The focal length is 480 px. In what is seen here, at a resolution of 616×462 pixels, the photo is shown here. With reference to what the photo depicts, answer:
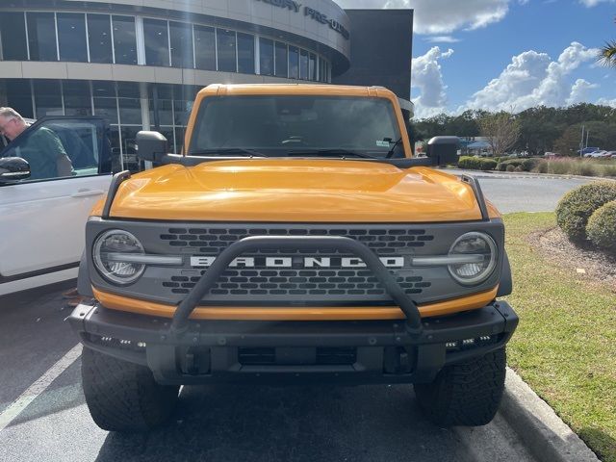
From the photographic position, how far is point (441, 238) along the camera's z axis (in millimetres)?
2139

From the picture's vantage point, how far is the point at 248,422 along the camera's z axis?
9.49 ft

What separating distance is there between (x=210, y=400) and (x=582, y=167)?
105 feet

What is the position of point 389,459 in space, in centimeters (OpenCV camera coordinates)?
(44, 123, 258)

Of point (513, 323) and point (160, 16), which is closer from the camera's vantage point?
point (513, 323)

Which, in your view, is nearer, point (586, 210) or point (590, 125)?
point (586, 210)

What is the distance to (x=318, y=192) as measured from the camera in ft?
7.22

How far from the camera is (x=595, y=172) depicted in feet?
93.9

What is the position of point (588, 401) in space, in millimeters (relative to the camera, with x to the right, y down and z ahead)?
(1712, 1042, 2918)

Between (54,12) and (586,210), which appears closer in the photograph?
(586,210)

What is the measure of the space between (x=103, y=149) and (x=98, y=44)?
18.5 metres

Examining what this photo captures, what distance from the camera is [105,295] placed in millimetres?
2182

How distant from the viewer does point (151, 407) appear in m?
2.55

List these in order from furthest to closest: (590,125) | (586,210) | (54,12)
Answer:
(590,125)
(54,12)
(586,210)

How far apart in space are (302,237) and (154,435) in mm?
1627

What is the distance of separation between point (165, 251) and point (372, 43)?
4882cm

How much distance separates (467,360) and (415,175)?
110cm

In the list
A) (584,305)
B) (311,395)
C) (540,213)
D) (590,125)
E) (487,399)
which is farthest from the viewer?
(590,125)

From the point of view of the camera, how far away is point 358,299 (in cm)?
212

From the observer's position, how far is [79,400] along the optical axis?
3.17 metres

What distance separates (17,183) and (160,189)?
2.46 metres

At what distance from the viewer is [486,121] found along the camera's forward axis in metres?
49.6

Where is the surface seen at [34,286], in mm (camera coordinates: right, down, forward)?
(-2375, 480, 4148)
